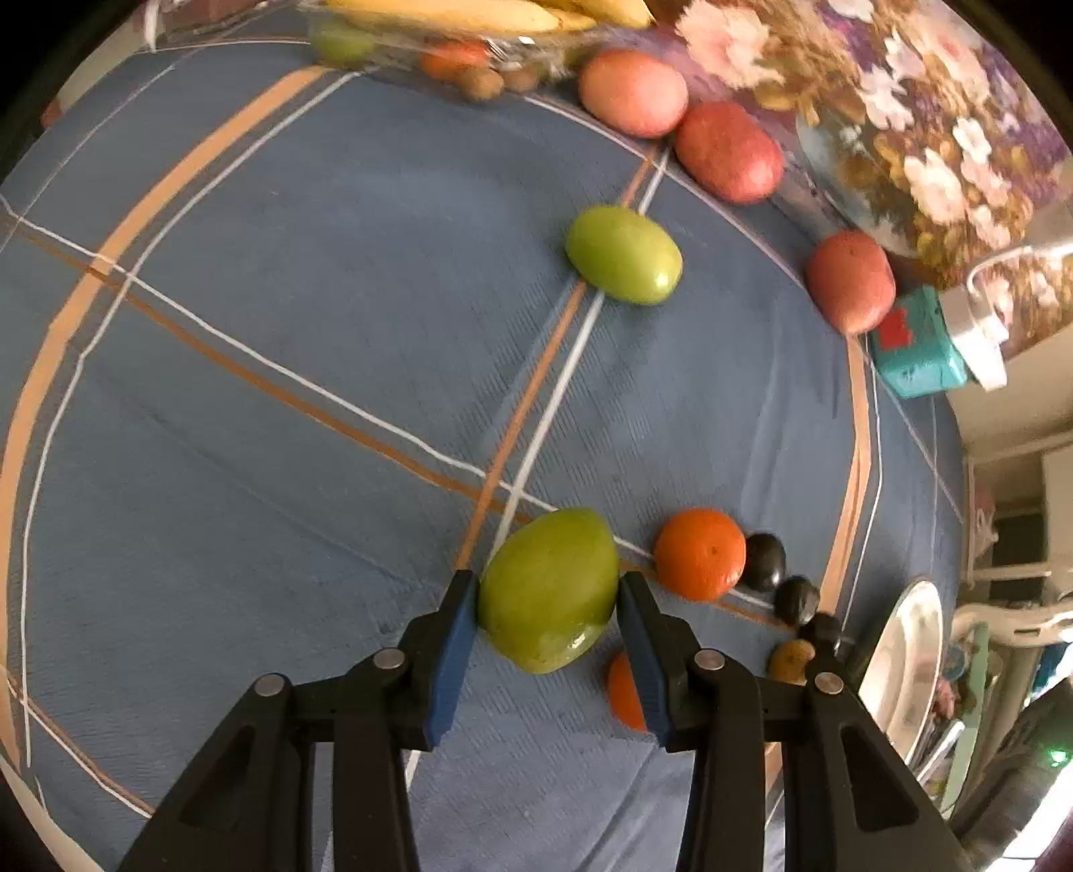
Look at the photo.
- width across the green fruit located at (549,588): 4.2cm
